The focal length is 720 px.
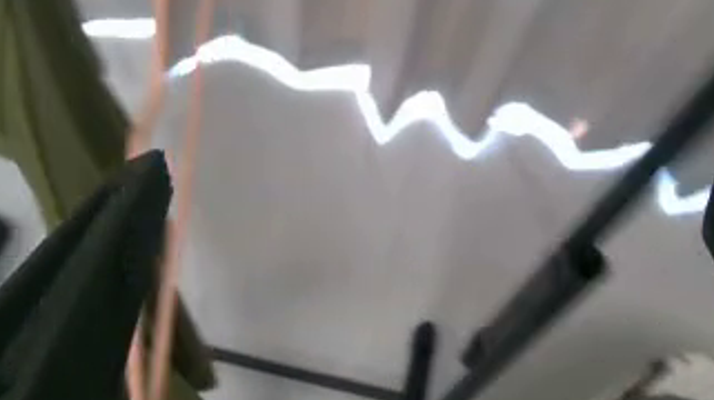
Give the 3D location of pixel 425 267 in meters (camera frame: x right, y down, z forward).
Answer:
(0.127, 0.121, 1.285)

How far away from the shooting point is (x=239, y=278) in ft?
4.008

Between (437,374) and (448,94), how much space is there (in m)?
0.528

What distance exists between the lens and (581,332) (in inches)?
49.42

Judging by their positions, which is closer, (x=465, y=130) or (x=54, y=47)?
(x=54, y=47)

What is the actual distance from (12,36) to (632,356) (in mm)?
1162

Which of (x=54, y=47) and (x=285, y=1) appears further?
(x=285, y=1)

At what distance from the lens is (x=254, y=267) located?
1232mm

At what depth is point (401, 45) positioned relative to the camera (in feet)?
4.246

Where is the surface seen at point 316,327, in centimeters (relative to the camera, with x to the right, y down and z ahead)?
(-6.3, 21.3, 120.4)

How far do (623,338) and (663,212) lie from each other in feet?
0.980

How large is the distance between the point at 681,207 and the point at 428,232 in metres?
0.534

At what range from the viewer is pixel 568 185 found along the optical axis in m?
1.394

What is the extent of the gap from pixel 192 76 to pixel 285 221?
0.353m

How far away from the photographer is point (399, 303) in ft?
4.103

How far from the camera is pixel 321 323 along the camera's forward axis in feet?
3.973

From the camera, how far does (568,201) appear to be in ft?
4.518

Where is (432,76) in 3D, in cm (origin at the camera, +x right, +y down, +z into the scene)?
(14.7, -23.4, 135.4)

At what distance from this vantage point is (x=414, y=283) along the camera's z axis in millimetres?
1270

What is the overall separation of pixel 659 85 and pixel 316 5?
62.0 cm
